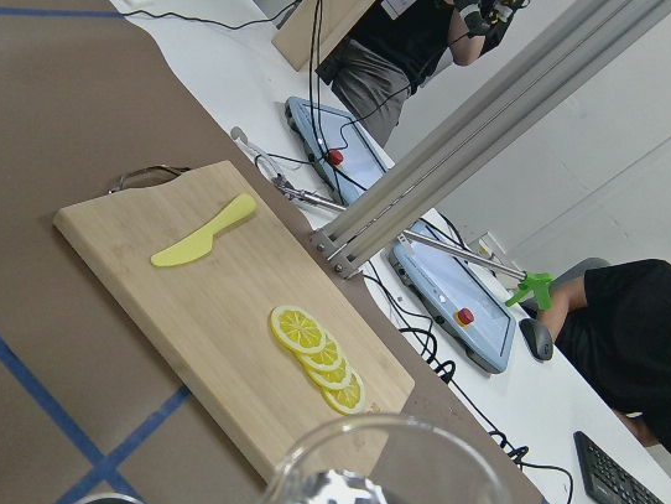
Distance of the surface at 171,202 from the lens?
a. 270 mm b. 535 mm
Answer: b
Work out how far the surface at 58,77 is from the camera's viewpoint.
a. 313 mm b. 560 mm
Answer: b
The surface at 485,460 or the surface at 378,68, farther from camera?
a. the surface at 378,68 b. the surface at 485,460
Answer: a
Please determine how far apart the surface at 378,68 and the surface at 58,77 are.
a. 1087 mm b. 2307 mm
Answer: a
